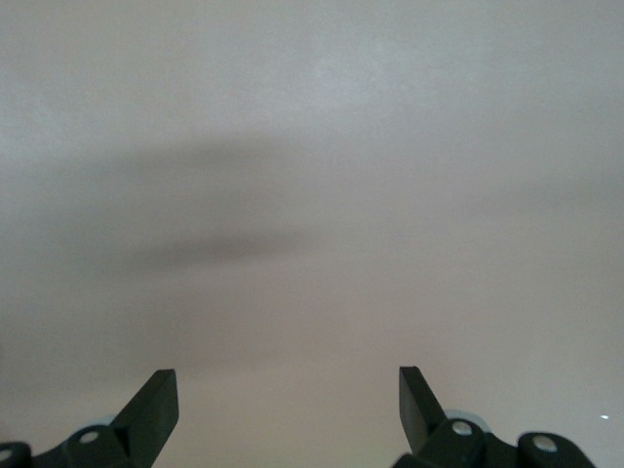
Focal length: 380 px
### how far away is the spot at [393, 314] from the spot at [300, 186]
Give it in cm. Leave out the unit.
22

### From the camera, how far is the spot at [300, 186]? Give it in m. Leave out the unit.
0.46

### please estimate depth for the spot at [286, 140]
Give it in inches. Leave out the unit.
17

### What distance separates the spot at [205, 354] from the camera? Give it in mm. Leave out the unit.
519

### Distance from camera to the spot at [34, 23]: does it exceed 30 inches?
No.

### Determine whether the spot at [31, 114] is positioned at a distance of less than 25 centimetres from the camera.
No.

